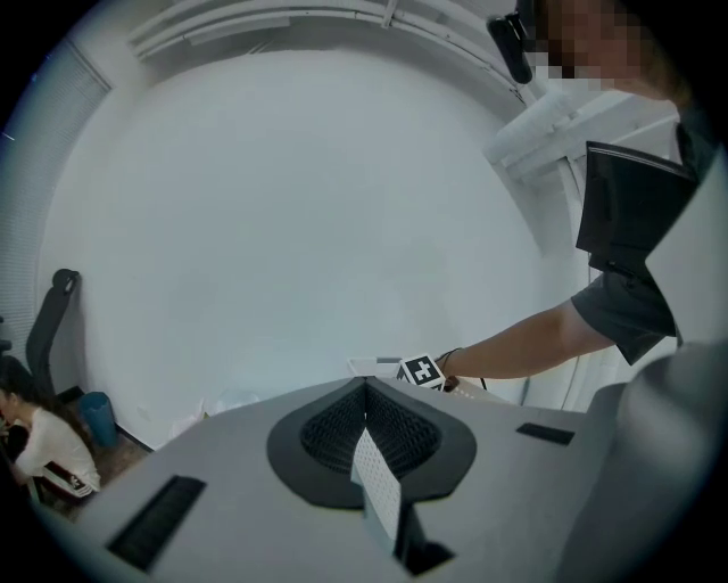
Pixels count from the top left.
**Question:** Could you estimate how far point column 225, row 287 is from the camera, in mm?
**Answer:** Roughly 446 mm from the viewpoint.

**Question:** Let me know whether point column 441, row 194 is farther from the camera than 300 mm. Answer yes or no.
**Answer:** Yes

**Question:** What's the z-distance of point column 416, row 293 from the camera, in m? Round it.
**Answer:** It's roughly 0.56 m from the lens.

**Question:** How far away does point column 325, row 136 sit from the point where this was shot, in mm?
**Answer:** The depth is 484 mm.

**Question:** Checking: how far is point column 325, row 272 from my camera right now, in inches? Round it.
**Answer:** Point column 325, row 272 sits about 20 in away.

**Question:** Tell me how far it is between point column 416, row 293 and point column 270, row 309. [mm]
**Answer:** roughly 471 mm

